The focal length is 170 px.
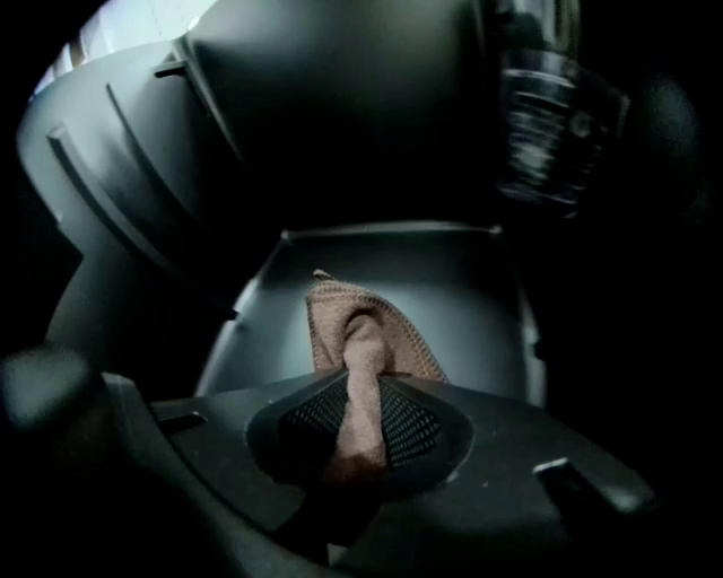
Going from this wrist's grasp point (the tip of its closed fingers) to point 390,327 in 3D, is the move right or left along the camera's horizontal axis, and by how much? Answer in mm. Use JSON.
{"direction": "right", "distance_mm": 28}

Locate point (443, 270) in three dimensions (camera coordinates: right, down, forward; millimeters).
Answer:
(78, -14, 153)

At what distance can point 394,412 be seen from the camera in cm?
8.2

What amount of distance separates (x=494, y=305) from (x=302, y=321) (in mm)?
174

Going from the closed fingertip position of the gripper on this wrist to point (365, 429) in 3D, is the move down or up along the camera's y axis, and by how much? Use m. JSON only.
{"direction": "down", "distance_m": 0.038}

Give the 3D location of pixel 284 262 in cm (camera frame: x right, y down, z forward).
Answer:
(-9.9, -2.9, 20.5)

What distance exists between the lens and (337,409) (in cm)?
8.8

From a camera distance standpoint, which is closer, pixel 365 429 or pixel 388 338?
pixel 365 429

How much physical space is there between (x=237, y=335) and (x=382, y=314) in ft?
0.519

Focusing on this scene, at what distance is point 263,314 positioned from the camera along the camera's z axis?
16.8 cm

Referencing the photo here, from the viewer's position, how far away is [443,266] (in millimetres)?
155

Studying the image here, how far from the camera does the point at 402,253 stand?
0.173 m

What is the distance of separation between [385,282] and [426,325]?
5.4cm

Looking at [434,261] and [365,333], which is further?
[434,261]

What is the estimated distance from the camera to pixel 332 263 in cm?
18.6

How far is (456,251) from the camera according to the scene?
160mm

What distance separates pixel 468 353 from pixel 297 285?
0.174 metres

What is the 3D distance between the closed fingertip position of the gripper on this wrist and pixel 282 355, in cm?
7.4

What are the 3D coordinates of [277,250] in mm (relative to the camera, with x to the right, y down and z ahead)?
(-119, -50, 223)

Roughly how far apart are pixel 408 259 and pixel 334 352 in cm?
11.3

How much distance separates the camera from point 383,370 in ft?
0.361

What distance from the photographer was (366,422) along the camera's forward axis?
91 mm

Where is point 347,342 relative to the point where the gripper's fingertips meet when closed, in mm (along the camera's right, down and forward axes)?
(-3, -13, 9)

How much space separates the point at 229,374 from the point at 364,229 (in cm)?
22.0

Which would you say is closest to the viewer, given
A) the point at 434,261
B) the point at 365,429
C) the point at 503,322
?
the point at 365,429

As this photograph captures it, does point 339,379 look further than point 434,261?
No

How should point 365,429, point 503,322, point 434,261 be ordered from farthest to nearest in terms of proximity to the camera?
point 434,261 → point 503,322 → point 365,429
